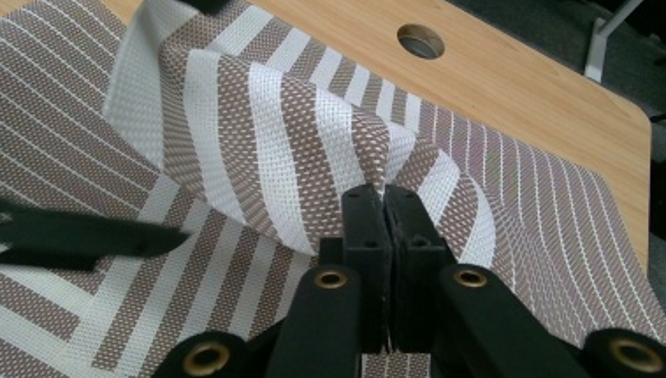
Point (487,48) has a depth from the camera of 38.7 cm.
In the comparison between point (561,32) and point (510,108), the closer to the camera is point (510,108).
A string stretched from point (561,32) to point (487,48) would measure 161.8 cm.
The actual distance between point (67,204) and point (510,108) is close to 35.2 cm.
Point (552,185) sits 30.9 cm from the camera.
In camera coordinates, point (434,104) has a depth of 32.9 cm.
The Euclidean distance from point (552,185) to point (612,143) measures 10.5 cm.
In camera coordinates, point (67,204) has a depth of 22.6 cm.
